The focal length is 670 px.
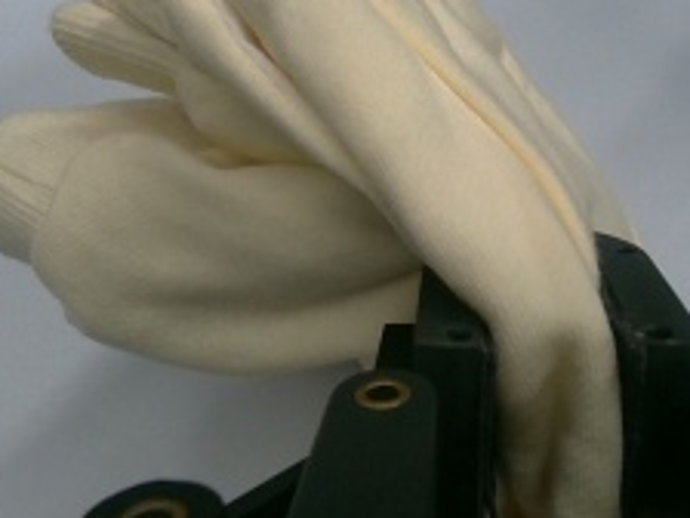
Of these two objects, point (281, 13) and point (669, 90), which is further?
point (669, 90)

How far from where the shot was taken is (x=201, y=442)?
0.21m

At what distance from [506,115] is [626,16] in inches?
11.44

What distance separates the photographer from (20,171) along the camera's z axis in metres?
0.12

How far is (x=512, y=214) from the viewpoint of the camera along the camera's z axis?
83 mm

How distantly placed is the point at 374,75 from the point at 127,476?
6.53 inches

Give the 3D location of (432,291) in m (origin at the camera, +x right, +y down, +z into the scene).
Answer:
(0.012, 0.004, 0.087)

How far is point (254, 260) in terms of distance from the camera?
0.10 metres

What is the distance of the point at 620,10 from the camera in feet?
1.09

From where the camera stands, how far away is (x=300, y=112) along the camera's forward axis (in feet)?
0.29

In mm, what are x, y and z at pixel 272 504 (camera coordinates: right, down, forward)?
(-7, 25, 71)

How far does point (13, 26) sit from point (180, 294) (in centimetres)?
21.5

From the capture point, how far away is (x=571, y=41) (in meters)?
0.32

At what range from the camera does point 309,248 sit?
0.329 feet

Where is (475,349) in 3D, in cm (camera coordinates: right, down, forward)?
(1.5, 1.0, 7.6)

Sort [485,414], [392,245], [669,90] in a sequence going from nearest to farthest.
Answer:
[485,414]
[392,245]
[669,90]

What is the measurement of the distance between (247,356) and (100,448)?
115 mm

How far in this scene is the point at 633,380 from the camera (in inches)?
2.93

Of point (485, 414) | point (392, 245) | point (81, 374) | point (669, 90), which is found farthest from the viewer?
point (669, 90)

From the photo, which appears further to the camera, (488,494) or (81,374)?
(81,374)

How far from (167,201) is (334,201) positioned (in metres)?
0.03

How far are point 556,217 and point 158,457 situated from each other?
0.16m

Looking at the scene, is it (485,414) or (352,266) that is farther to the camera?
(352,266)
